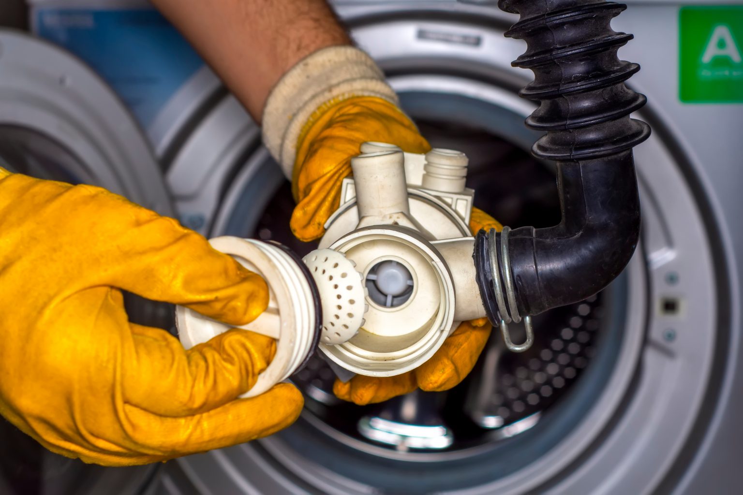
- the point at [214, 255] distance to camera (centimetres): 40
- closest to lens, the white pump filter @ [288, 304] or the yellow rubber glove @ [324, 199]: white pump filter
- depth at the point at [578, 410] (centimetres): 62
- measured depth of the hose elbow bend @ [577, 238] (centimetres): 42
- estimated 3D distance, the cuff of glove @ [315, 94] to the hose elbow bend @ [577, 238] (centimetres): 21
- viewer distance to the cuff of glove @ [315, 94] (centimetres): 56
- distance camera to the white plastic nozzle @ [380, 184] (centimetres): 44
- lens-to-point at [245, 303] distance (centimetres): 40
